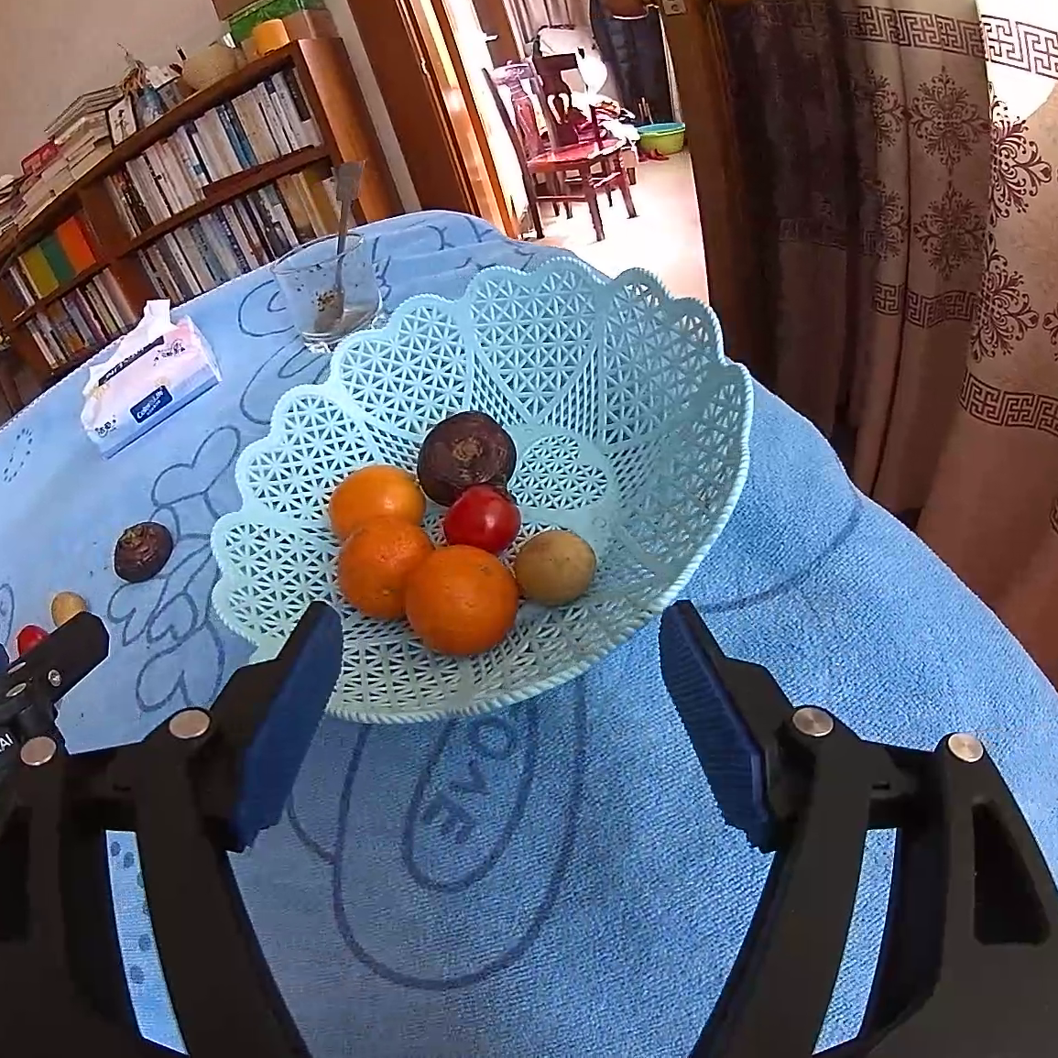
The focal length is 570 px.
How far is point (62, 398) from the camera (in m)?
0.490
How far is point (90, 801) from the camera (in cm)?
5.6
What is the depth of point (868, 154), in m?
0.651
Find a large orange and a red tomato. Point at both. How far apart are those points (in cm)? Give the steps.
Large orange: at (458, 593), depth ≈ 17.7 cm
Red tomato: at (484, 518), depth ≈ 20.5 cm
Gap across the image ≈ 2.3 cm
Depth gap = 20.5 - 17.7 = 2.8 cm
Straight-line distance = √(gap across the image² + depth gap²) = √(2.3² + 2.8²) = 3.6 cm
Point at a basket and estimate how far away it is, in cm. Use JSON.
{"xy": [616, 394], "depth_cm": 24.0}
